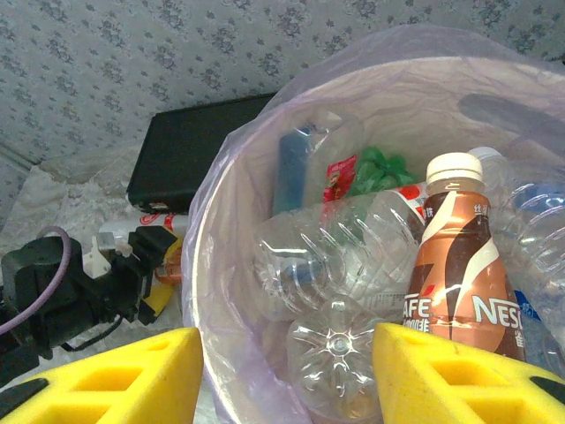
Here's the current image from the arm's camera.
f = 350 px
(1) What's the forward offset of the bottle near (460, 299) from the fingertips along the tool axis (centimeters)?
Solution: 6.5cm.
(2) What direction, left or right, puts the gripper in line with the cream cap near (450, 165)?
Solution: Right.
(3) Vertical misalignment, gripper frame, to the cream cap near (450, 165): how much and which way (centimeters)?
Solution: 0.8cm up.
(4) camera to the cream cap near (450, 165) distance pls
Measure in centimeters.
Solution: 21.0cm.
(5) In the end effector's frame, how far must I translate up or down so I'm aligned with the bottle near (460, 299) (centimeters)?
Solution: 3.9cm down.
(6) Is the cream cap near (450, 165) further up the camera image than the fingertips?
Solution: Yes.
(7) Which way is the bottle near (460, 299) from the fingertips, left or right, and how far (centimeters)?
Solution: 8.6cm right.
